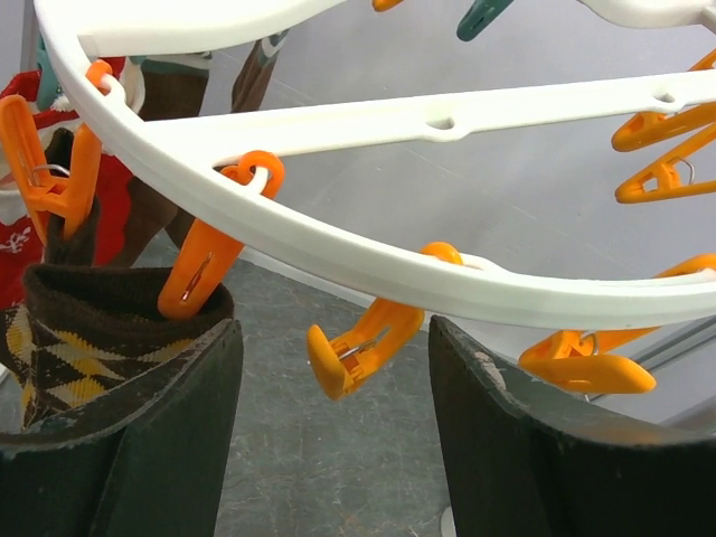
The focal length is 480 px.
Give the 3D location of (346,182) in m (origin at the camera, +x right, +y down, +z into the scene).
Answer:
(-0.015, -0.107, 0.603)

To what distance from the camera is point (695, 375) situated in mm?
764

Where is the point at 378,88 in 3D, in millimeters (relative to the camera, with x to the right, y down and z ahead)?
(22, -195, 525)

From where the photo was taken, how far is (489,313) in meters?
0.122

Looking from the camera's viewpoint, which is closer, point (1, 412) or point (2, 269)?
point (2, 269)

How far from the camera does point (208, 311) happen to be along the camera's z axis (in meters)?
0.173

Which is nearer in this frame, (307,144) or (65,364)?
(307,144)

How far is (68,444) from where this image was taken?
5.7 centimetres

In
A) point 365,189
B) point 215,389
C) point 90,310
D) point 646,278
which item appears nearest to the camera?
point 215,389

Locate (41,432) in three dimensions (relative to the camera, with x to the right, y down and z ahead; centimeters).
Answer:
(-4.6, 2.4, 6.8)

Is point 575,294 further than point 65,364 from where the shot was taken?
No

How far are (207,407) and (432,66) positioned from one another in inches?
19.14

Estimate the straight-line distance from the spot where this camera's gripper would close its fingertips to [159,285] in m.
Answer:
0.068

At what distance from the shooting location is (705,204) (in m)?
0.619

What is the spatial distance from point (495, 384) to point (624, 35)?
0.530 metres

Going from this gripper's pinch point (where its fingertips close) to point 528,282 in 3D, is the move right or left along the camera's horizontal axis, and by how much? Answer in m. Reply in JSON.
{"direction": "right", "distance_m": 0.049}

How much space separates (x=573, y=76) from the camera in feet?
1.695

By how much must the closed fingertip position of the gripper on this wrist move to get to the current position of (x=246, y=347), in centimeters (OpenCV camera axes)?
(-12.6, 7.5, 42.2)

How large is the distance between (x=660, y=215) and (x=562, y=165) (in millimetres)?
164

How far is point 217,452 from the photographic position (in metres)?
0.114

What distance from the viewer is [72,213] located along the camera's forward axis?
0.169 meters

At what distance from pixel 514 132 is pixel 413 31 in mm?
162

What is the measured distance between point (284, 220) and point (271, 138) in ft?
0.122

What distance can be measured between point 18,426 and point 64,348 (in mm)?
302

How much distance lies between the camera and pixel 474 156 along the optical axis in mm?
577

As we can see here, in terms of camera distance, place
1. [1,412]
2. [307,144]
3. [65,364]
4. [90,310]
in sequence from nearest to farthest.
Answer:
[307,144]
[90,310]
[65,364]
[1,412]

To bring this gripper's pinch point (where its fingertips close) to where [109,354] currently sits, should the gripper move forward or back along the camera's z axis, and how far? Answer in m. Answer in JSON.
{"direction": "forward", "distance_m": 0.033}
